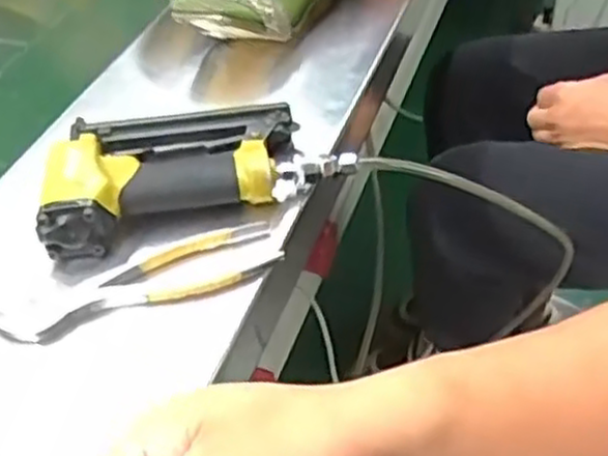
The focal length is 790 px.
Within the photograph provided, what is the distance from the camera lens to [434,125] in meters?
1.14

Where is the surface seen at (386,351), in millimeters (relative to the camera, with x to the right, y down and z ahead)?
(141, 210, 1337)

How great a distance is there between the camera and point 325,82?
2.343 feet

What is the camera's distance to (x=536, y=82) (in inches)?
40.90

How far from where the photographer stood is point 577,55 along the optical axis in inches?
41.88

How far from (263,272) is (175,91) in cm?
27.9

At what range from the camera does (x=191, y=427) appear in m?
0.28

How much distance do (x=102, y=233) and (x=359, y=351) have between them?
2.025 feet

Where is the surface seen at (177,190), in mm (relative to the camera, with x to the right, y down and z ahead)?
(-94, -28, 588)

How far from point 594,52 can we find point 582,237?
0.35 metres

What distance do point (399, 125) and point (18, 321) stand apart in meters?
1.04

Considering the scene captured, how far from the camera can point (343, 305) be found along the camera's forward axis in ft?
3.56

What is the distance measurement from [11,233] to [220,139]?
18.0 cm

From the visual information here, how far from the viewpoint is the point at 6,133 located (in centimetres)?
82.7

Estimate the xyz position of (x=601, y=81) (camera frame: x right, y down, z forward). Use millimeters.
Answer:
(335, -165, 889)

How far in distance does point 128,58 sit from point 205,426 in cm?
54.1

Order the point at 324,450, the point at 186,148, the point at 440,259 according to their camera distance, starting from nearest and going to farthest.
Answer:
the point at 324,450, the point at 186,148, the point at 440,259

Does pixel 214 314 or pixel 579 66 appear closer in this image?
pixel 214 314

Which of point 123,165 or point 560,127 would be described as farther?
point 560,127

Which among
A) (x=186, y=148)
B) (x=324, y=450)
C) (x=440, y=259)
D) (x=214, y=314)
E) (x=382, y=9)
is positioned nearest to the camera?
(x=324, y=450)

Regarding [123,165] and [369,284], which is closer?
[123,165]

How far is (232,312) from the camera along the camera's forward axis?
55.4 centimetres

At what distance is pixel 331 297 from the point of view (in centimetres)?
107.5
